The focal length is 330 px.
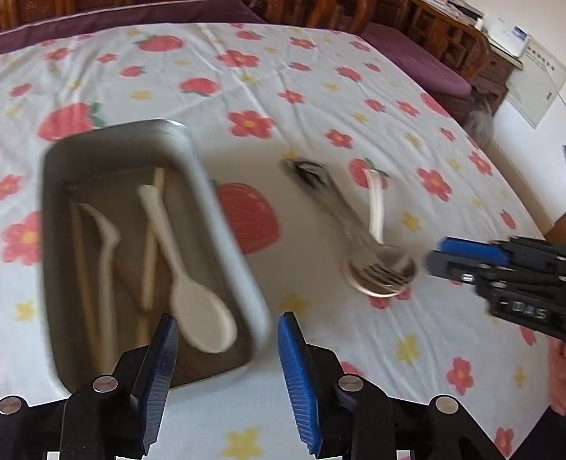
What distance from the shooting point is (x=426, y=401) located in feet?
0.730

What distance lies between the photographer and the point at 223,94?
0.389 metres

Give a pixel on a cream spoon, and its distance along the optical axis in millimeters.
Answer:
(197, 309), 206 millimeters

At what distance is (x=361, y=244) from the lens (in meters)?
0.281

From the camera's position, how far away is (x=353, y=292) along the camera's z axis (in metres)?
0.265

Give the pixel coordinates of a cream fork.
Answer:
[107,251]

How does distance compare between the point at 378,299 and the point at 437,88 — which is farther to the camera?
the point at 437,88

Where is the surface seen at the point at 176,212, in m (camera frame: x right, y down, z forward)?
(-0.088, -0.015, 0.264)

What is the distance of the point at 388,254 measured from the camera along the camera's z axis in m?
0.275

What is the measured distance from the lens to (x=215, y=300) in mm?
213

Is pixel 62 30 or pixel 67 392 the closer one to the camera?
pixel 67 392

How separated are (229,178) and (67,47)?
42.1cm

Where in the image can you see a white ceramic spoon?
(376, 206)

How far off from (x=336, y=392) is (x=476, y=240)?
0.361 meters

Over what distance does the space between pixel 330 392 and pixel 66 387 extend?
134 mm

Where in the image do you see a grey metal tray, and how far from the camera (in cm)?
[224, 245], 21.5 cm

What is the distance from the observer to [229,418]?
184mm

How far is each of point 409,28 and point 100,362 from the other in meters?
1.746

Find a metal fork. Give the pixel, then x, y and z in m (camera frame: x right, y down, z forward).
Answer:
(376, 269), at (0.078, 0.032, 0.263)

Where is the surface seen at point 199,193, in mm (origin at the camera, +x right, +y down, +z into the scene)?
(-66, -30, 254)

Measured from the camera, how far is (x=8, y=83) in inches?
12.77

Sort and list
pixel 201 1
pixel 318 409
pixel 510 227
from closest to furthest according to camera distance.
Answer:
pixel 318 409 < pixel 510 227 < pixel 201 1
